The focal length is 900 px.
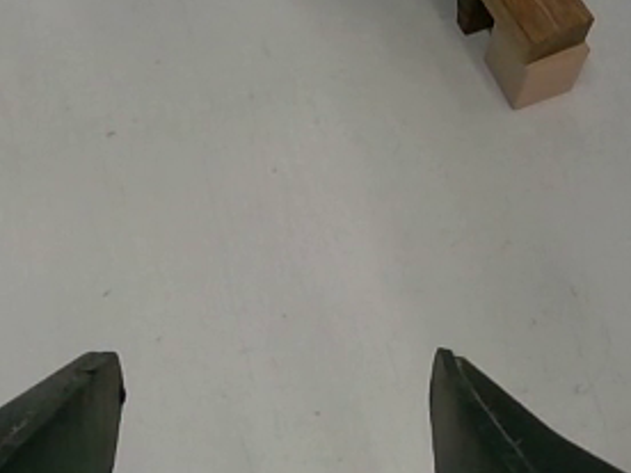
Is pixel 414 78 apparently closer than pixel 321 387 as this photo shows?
No

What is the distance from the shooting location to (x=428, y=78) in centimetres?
40.2

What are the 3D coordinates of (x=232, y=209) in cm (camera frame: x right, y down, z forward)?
(-3.5, -1.1, 37.3)

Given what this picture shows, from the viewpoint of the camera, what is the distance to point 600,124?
15.49 inches

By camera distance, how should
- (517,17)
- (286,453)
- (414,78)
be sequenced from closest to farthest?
1. (286,453)
2. (517,17)
3. (414,78)

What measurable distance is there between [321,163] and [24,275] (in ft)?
0.428

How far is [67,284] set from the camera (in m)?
0.357

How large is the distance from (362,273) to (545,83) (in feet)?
0.376

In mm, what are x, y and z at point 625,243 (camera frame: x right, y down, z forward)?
(128, 3, 369)

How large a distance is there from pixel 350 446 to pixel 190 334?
7.6cm

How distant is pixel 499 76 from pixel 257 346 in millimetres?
159

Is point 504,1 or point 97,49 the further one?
point 97,49

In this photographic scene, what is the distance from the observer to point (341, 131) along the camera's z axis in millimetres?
389

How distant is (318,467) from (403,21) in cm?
20.7

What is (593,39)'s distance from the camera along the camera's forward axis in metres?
0.412

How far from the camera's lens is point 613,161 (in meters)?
0.386

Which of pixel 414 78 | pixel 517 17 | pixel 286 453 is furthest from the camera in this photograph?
pixel 414 78

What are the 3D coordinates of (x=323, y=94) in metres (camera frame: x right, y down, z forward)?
(0.003, -0.062, 0.397)

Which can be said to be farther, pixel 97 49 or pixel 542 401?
pixel 97 49

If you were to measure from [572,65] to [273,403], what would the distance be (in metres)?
0.189

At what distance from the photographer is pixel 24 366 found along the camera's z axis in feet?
1.123

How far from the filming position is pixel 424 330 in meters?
0.352

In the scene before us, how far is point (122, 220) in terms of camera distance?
36.9 centimetres
